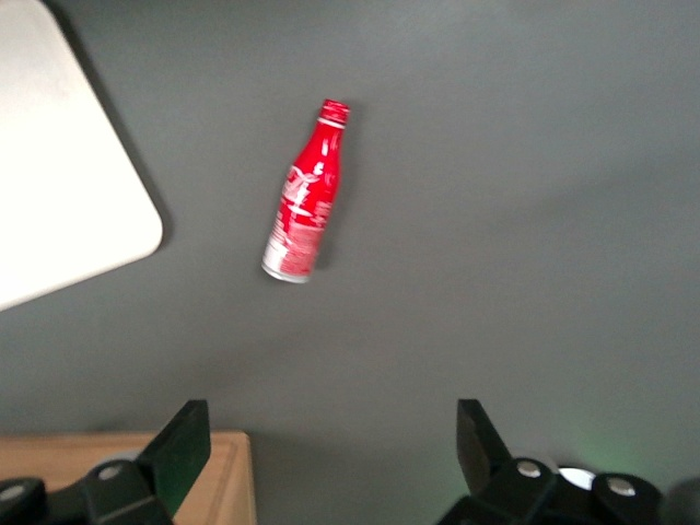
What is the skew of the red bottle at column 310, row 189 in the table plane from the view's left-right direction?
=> 71 deg
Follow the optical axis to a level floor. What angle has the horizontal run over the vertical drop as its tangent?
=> 19 deg
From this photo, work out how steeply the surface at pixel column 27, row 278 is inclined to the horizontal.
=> 0 deg
